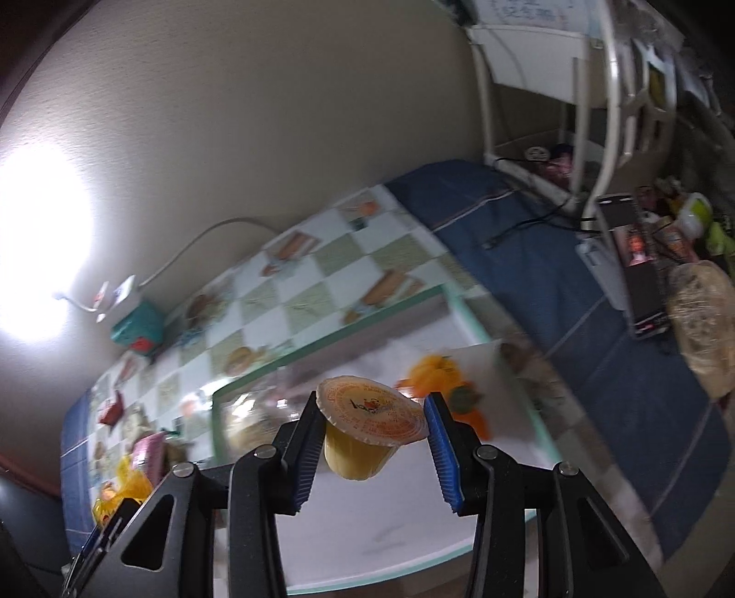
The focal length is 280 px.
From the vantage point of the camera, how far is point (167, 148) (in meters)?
0.26

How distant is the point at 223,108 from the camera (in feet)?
0.86

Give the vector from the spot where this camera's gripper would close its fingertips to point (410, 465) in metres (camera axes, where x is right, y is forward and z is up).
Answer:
(0.031, 0.090, -0.084)

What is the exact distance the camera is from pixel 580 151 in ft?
0.88

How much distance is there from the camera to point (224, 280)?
41.9cm

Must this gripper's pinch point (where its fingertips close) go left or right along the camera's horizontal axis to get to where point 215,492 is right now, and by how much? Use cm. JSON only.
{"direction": "left", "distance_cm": 4.5}

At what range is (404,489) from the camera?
209mm

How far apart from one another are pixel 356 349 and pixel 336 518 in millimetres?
169

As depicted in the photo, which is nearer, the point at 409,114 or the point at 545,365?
the point at 545,365

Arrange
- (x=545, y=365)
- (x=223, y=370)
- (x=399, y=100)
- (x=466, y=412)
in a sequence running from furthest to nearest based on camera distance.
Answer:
(x=399, y=100) > (x=223, y=370) > (x=545, y=365) > (x=466, y=412)

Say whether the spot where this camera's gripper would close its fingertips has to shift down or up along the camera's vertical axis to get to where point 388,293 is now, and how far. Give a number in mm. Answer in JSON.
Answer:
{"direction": "up", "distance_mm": 71}

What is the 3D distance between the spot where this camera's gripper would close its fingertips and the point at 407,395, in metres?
0.08

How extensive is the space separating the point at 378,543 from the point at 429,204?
427mm

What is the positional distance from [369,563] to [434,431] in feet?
0.61

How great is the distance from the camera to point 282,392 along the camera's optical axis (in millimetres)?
262

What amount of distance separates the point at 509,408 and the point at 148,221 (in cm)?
52.9

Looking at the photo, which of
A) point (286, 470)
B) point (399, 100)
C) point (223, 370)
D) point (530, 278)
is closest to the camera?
point (286, 470)

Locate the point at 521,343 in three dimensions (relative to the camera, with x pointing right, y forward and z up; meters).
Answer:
(0.147, 0.251, -0.019)

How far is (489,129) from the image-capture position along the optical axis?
1.310ft

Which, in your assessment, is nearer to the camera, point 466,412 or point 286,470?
point 286,470

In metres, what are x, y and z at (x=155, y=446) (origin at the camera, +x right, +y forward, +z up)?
(-0.266, 0.247, -0.151)

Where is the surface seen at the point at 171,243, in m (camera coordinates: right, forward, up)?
(-0.324, 0.357, 0.130)

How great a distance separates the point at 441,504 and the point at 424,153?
525 mm

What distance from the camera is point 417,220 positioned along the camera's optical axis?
38.1 cm

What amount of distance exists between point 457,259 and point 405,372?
0.509 ft

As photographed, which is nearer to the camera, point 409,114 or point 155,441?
point 155,441

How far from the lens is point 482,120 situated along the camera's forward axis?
0.42 meters
